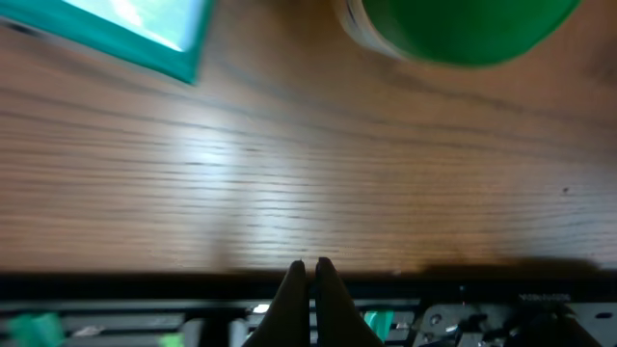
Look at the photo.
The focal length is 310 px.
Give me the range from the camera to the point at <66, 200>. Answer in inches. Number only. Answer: 7.6
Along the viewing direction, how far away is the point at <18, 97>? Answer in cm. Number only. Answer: 16.5
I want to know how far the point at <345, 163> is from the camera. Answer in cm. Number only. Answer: 20.2
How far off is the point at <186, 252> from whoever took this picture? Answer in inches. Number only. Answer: 8.6
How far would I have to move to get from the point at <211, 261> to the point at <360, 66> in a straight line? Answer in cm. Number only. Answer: 16.6
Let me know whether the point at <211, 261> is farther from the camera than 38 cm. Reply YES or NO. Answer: NO
